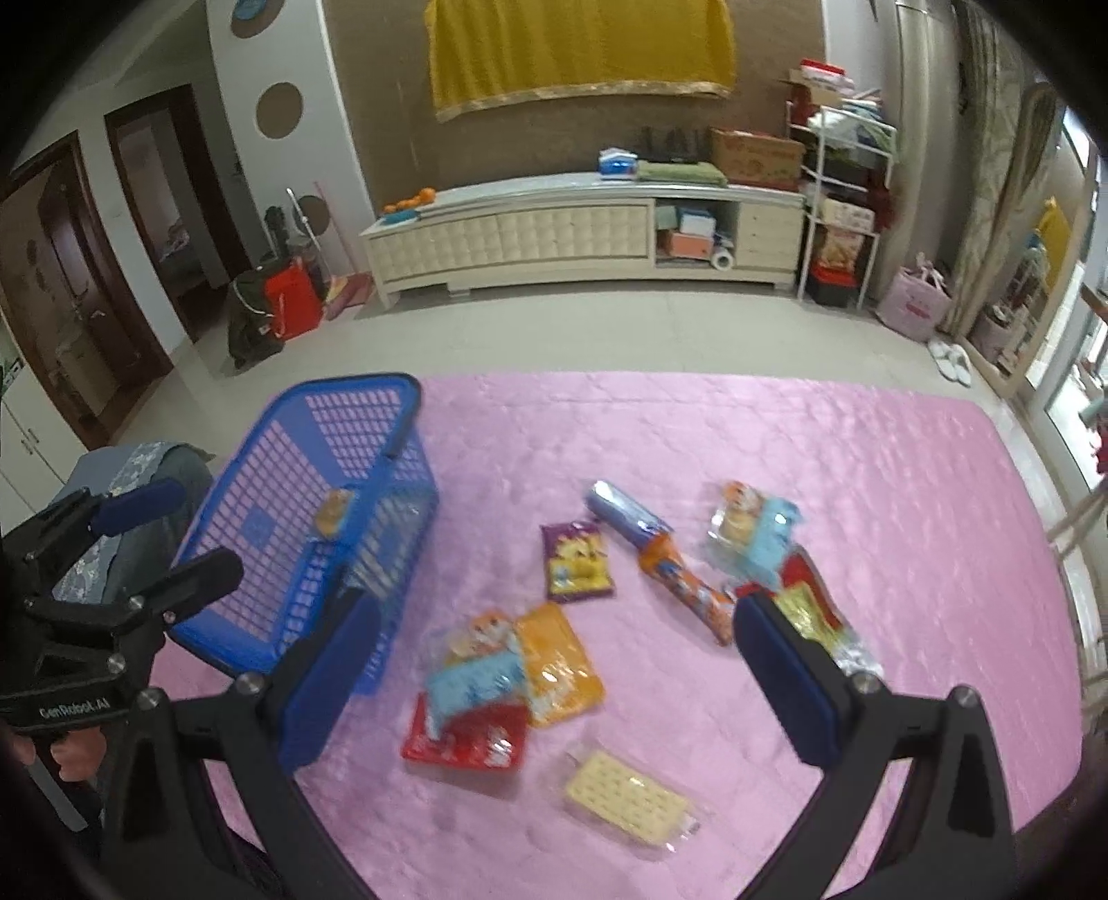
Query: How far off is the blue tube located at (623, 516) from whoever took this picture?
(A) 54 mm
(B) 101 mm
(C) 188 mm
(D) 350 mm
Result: D
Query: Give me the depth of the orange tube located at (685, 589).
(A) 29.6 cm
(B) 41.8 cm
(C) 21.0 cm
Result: A
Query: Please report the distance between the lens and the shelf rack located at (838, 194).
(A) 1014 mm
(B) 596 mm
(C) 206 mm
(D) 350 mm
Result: A
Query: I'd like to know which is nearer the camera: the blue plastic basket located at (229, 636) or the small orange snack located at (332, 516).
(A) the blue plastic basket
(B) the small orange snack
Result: A
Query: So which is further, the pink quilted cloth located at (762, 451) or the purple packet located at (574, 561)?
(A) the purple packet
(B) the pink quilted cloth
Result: B
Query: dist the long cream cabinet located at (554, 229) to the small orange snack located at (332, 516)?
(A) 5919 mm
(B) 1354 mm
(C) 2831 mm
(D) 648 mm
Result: B
